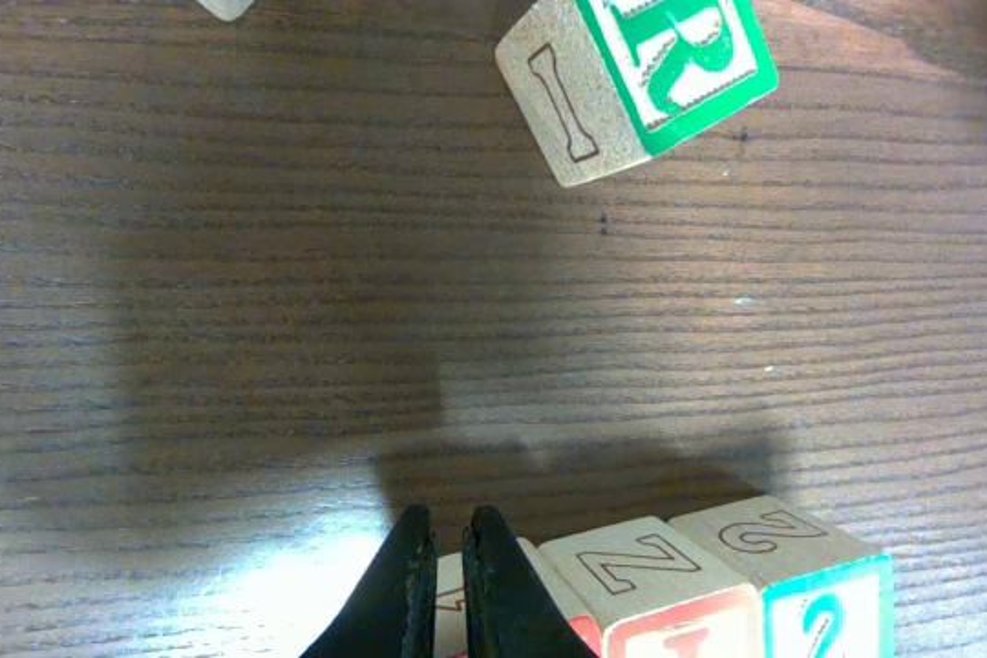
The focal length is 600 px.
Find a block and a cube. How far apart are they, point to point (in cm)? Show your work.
Block: pixel (629, 72), depth ≈ 8.8 cm
Cube: pixel (673, 605), depth ≈ 9.9 cm
Offset across the image ≈ 8.5 cm
Depth offset = 9.9 − 8.8 = 1.1 cm
Straight-line distance = √(offset across the image² + depth offset²) = √(8.5² + 1.1²) = 8.6 cm
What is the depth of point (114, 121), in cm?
9.8
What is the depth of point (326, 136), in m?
0.107
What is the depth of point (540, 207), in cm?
11.8
